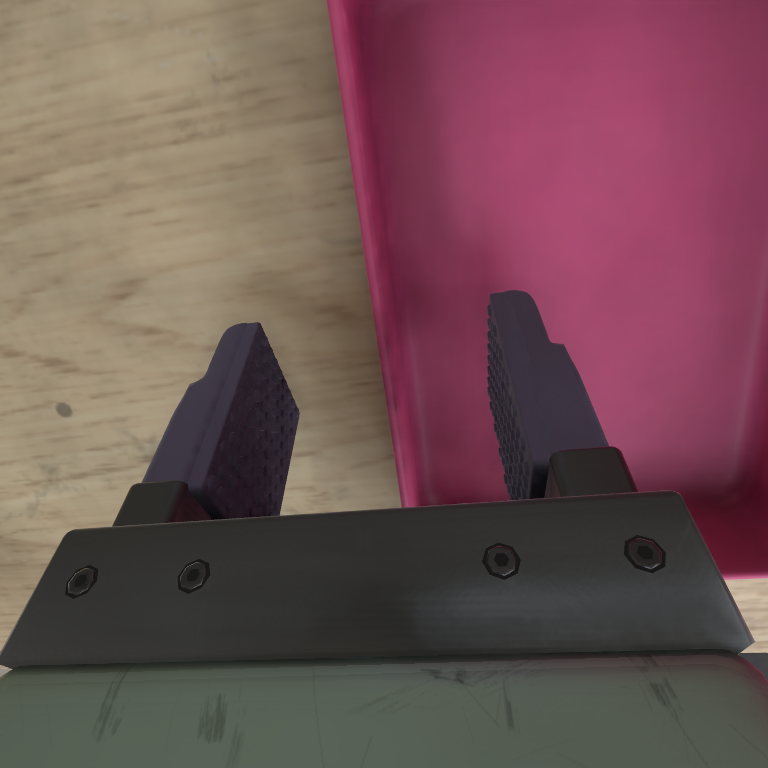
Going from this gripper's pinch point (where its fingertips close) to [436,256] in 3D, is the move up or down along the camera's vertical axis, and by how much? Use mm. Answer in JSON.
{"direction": "up", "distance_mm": 36}

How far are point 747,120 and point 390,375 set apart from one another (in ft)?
0.414

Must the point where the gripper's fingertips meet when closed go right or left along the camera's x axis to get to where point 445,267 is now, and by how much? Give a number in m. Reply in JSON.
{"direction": "right", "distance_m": 0.021}

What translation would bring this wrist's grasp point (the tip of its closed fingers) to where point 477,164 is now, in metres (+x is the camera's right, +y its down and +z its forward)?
(0.029, -0.061, 0.009)

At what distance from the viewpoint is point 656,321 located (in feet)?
0.503

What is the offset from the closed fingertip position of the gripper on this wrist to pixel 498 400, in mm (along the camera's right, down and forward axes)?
(29, 11, -17)

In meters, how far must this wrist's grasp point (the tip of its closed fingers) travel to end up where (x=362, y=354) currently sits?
0.039

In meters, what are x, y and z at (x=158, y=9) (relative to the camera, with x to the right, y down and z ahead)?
(-0.067, -0.111, 0.135)

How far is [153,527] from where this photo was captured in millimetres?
72

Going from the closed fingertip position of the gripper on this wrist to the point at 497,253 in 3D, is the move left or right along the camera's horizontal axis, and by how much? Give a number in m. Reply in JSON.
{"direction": "right", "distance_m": 0.038}

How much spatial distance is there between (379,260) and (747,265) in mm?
119

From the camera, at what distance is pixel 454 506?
66 mm

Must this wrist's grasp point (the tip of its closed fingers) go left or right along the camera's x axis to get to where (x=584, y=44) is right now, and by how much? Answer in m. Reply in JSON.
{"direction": "right", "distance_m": 0.057}

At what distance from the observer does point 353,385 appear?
0.572 feet

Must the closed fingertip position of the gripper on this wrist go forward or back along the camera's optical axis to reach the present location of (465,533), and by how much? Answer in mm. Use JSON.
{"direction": "back", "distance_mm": 68}

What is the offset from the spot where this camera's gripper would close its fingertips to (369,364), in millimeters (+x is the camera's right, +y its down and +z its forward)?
(-5, 0, 40)

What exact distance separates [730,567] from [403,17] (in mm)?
195

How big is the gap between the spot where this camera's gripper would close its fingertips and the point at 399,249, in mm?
43

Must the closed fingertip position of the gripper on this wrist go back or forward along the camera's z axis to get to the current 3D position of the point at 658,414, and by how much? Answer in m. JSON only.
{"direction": "forward", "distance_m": 0.034}

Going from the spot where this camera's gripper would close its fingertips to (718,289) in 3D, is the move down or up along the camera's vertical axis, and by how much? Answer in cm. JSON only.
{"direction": "up", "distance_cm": 2.4}
